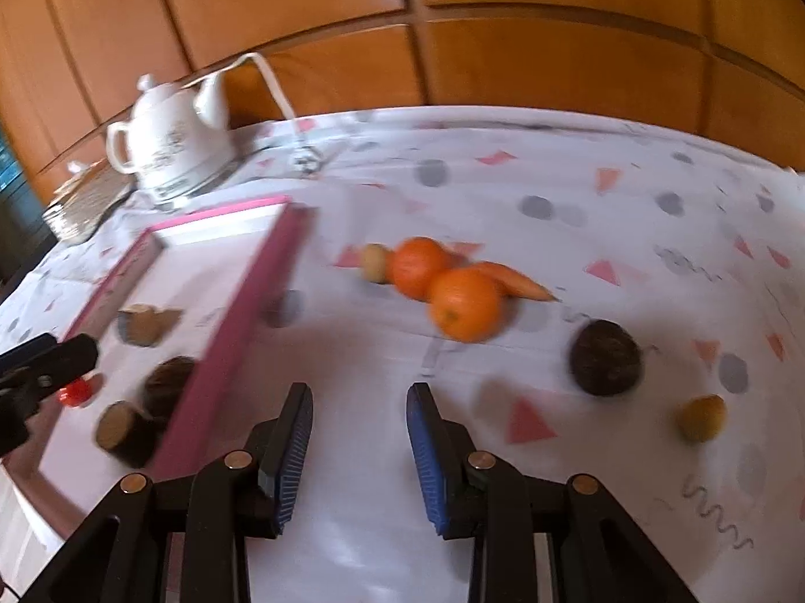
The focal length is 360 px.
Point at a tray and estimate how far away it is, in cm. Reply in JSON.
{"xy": [214, 266], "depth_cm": 29.5}
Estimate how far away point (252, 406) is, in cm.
18.8
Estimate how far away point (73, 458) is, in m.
0.179
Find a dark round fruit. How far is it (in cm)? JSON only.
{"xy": [605, 357], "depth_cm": 14.2}
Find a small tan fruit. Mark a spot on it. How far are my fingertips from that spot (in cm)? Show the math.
Where the fingertips would meet: pixel (361, 395), depth: about 12.9 cm
Small tan fruit: pixel (374, 255), depth: about 23.0 cm
Ahead = object depth - fingertip depth = 23.0 - 12.9 = 10.1 cm
Right of the fingertips: about 0.9 cm
Down from the fingertips: about -6.4 cm
Total distance = sqrt(ahead^2 + right^2 + down^2) = sqrt(10.1^2 + 0.9^2 + (-6.4)^2) = 12.0 cm
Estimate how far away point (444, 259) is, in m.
0.204
